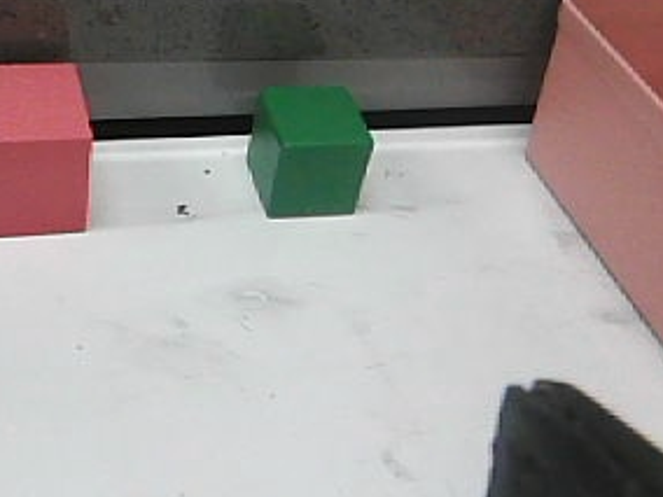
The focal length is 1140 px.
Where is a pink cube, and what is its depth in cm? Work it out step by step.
Location: (24, 136)
Opposite edges: (20, 63), (28, 233)
Size in pixels = √((28 − 20)² + (233 − 63)²) = 170 px
True size ≈ 8.3 cm
Depth = focal length × true size ÷ size in pixels = 1140 × 8.3 ÷ 170 = 55.7 cm
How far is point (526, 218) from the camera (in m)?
0.618
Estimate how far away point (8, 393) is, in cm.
48.3
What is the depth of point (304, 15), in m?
0.594
